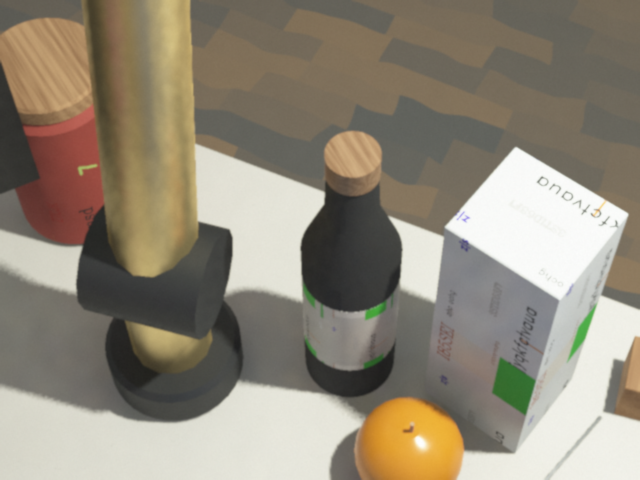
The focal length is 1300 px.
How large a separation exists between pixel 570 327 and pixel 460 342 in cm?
6.9

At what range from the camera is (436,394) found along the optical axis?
852 mm

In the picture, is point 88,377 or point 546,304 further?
point 88,377

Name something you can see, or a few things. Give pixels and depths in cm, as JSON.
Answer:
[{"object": "jar", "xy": [55, 125], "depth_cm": 81.2}, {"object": "box", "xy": [518, 295], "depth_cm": 69.3}]

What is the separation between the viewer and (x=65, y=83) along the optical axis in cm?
81.0

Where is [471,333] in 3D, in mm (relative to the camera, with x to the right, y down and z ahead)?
(88, 55, 759)

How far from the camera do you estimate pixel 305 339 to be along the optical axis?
83.7cm

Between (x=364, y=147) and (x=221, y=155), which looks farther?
(x=221, y=155)

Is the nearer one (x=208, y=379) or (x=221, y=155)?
(x=208, y=379)

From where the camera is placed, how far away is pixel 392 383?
0.86 m

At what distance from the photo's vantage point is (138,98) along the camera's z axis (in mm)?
640

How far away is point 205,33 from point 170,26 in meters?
1.52

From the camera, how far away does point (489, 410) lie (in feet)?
2.68

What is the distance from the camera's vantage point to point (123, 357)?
0.84 metres

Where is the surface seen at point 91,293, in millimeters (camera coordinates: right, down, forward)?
(-132, 31, 752)

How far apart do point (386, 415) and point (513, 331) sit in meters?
0.11

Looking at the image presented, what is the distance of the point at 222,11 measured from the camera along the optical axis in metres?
2.14

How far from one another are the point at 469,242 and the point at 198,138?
135.3cm
